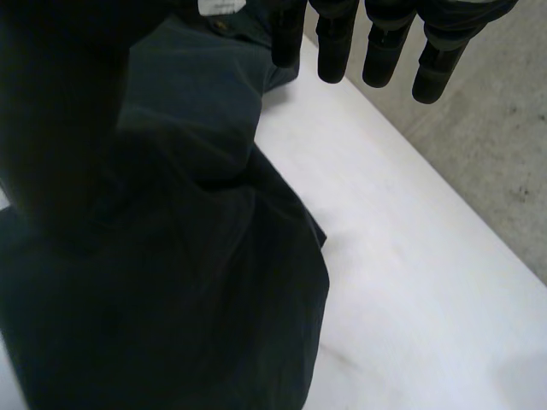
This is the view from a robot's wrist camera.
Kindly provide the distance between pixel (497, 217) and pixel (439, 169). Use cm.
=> 12.5 cm
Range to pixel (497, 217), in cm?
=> 56.6 cm
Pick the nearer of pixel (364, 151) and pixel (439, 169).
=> pixel (364, 151)
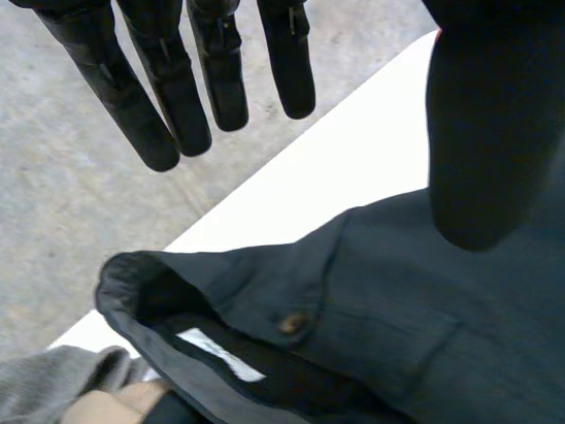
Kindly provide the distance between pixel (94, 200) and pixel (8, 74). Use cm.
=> 19.0 cm
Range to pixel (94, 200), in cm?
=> 58.7 cm
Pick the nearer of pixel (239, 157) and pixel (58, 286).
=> pixel (58, 286)
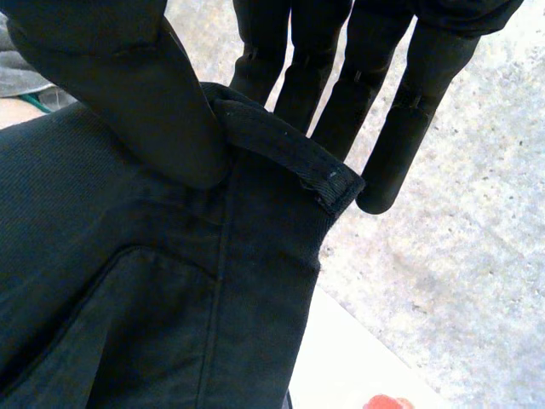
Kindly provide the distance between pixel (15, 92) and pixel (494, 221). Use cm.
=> 80.5 cm
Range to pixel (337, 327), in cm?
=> 63.8 cm
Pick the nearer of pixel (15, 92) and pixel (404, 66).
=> pixel (15, 92)
